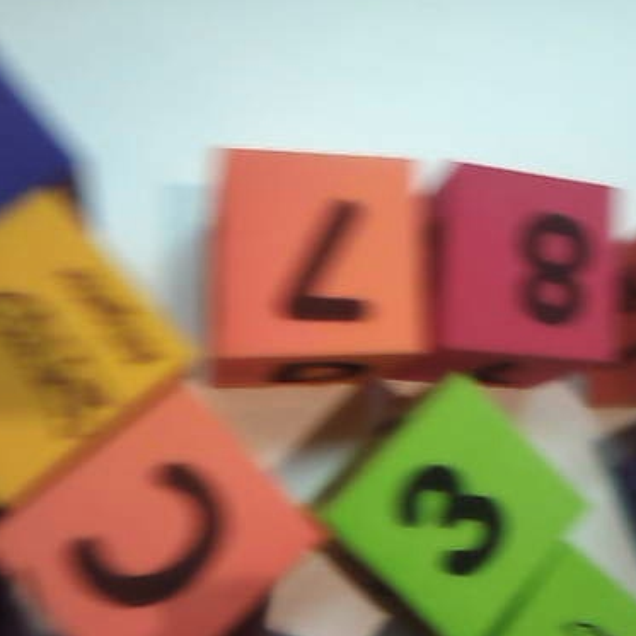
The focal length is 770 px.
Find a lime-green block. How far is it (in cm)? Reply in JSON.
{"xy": [456, 508], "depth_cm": 18.9}
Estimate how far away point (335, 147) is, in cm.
24.4
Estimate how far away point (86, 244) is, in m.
0.170
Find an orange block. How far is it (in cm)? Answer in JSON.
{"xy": [149, 548], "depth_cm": 16.6}
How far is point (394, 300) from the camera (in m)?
0.190
